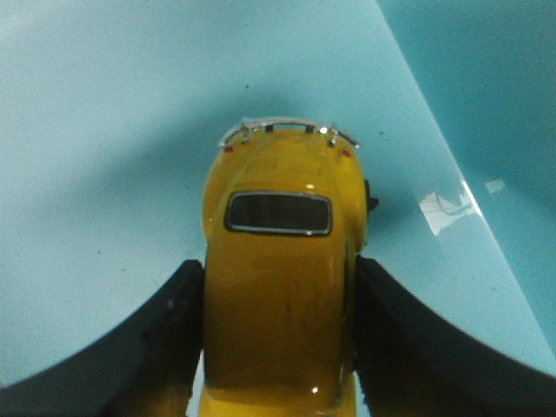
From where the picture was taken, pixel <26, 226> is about 18.4 centimeters away.
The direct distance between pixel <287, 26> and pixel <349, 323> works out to 12.7 centimeters.
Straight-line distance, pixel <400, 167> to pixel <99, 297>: 14.1 centimeters.
